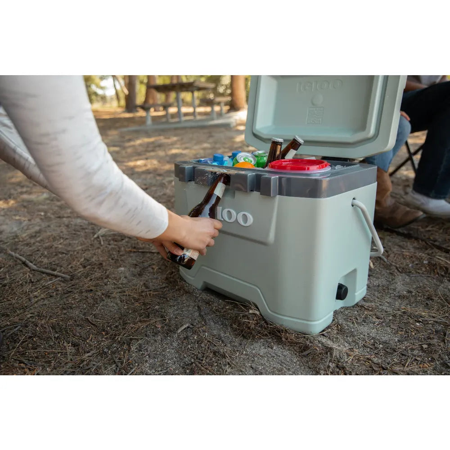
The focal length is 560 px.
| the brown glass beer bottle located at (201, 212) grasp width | 0.06m. |
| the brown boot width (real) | 0.09m. |
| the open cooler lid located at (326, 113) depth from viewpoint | 1.57m. |
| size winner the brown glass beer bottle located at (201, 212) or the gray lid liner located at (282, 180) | The gray lid liner. |
